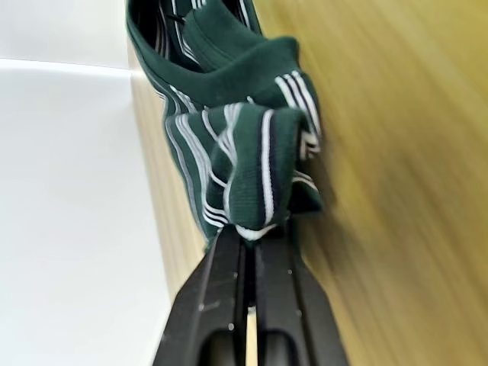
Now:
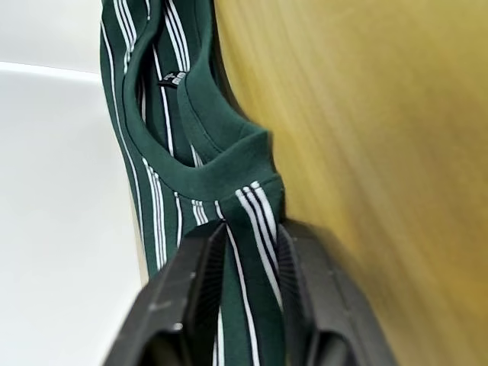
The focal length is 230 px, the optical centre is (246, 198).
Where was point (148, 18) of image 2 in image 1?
out of view
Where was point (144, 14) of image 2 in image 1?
out of view
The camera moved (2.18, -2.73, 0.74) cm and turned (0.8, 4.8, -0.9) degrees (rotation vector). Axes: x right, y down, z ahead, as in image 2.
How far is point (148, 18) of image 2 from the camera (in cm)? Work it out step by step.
In image 1: out of view, so can't triangulate
Depth by eye ≈ 13.8 cm
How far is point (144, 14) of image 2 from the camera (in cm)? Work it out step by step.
In image 1: out of view, so can't triangulate
Depth by eye ≈ 14.0 cm
